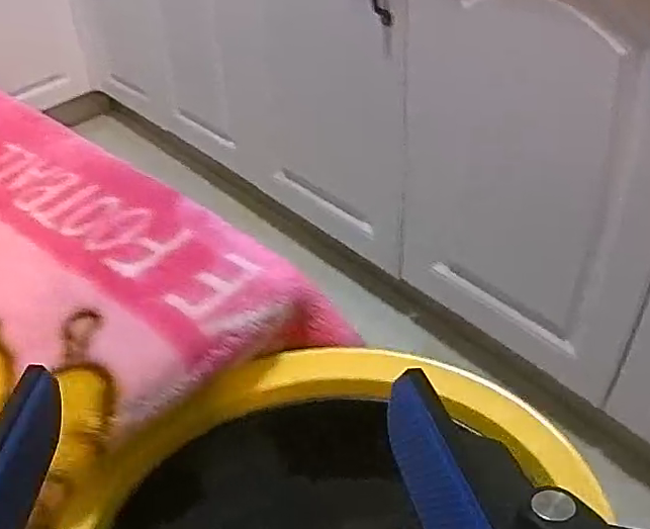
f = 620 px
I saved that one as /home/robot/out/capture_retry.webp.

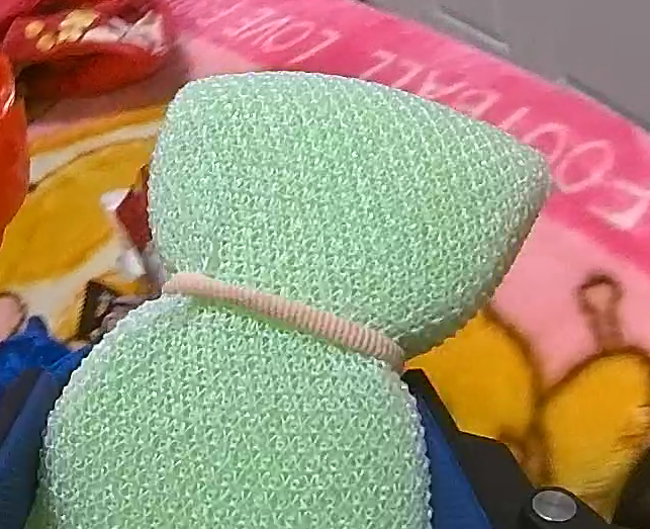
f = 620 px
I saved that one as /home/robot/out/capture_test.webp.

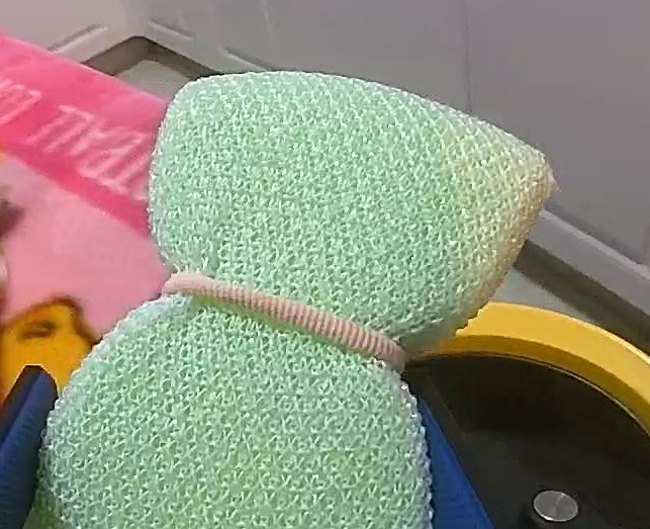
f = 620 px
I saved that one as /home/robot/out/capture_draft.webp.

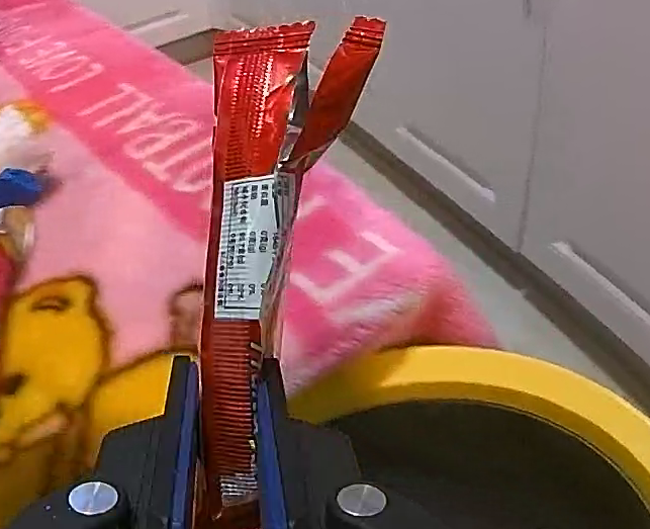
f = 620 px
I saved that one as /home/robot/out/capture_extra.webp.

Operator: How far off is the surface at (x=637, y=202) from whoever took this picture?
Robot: 68.2 cm from the camera.
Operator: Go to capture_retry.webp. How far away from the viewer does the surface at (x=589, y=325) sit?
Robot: Roughly 74.3 cm from the viewpoint.
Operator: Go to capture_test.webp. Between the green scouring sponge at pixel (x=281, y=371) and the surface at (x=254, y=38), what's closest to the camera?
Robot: the green scouring sponge at pixel (x=281, y=371)
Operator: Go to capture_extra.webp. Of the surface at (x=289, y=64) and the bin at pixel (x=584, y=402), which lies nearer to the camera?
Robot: That's the surface at (x=289, y=64).
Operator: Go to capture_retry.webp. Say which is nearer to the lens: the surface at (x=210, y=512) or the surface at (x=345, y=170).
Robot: The surface at (x=210, y=512), by the look of it.
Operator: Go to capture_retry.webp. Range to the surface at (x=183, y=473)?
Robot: It's 33.2 cm away.
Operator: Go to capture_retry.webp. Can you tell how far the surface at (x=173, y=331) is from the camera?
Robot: 30.8 cm.
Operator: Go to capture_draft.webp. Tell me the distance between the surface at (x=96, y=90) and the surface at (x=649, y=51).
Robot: Estimated: 54.6 cm.
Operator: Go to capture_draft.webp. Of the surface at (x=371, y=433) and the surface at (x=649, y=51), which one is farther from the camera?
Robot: My answer is the surface at (x=649, y=51).
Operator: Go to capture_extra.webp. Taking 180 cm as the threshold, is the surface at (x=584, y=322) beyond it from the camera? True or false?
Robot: false
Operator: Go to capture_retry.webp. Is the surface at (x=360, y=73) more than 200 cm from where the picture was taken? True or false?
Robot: false
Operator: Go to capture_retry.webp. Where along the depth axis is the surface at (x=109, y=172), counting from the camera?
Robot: I'd estimate 43.5 cm.
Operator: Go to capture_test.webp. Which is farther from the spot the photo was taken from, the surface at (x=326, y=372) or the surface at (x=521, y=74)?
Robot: The surface at (x=521, y=74) is the more distant one.
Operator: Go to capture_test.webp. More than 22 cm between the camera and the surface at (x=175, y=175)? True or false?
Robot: false
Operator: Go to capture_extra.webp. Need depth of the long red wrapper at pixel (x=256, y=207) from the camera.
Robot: Close to 11.4 cm.
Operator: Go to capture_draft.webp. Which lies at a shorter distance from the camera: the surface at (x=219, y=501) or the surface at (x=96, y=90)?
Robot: The surface at (x=219, y=501), it seems.
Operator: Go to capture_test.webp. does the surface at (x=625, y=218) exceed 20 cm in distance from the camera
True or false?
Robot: true
